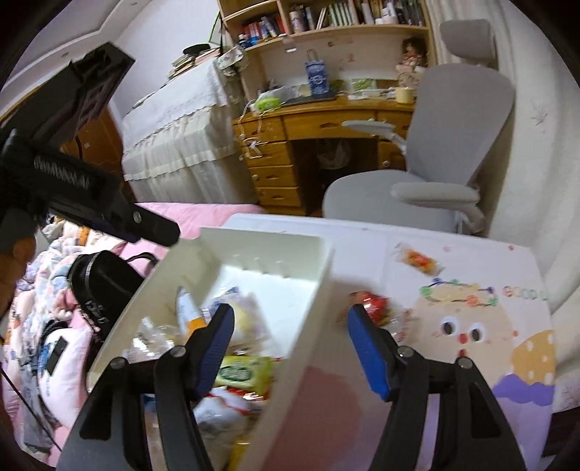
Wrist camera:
- more distant: the surface at (345,211) or the surface at (190,302): The surface at (345,211).
- estimated depth of the surface at (244,109): 128.3 cm.
- the surface at (147,306) camera distance: 27.4 cm.
- camera depth of the surface at (335,216): 72.8 cm.
- distance between the surface at (315,136) and the surface at (244,109): 62.6 cm.
